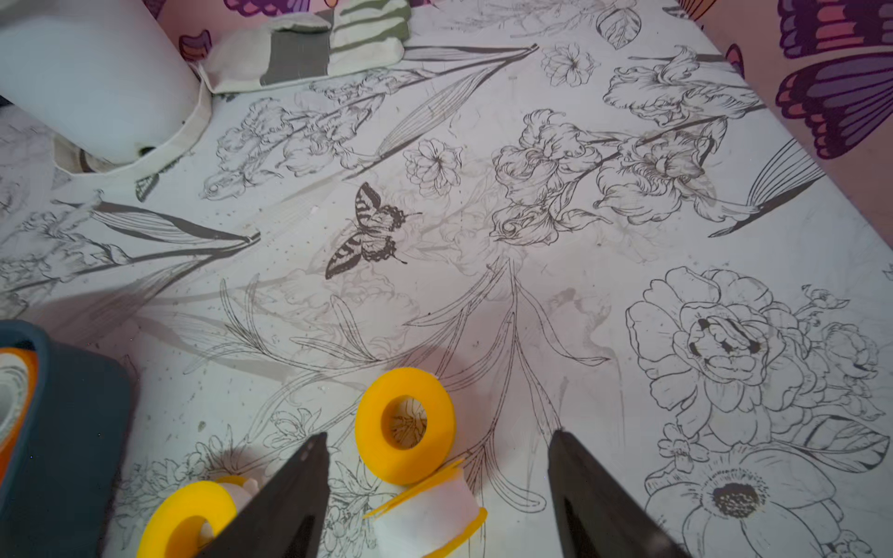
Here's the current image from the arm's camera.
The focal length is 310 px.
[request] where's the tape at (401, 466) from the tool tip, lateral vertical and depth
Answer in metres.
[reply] left by 0.022 m, down by 0.078 m, forward by 0.048 m
